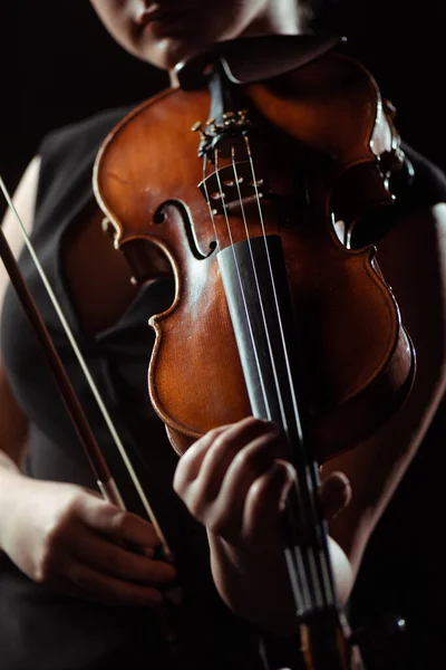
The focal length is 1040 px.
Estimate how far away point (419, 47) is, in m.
1.032
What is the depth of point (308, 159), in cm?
78.9
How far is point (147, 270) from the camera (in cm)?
80.9
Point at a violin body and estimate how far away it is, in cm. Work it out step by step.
Position in the image: (292, 211)
Opposite edges: (245, 87), (319, 459)
Size in the image = sqrt((319 - 245)**2 + (459 - 87)**2) = 379 px
True size ~ 26.9 cm
Distance from the camera = focal length * true size / size in the image = 1040 * 26.9 / 379 = 73.8 cm
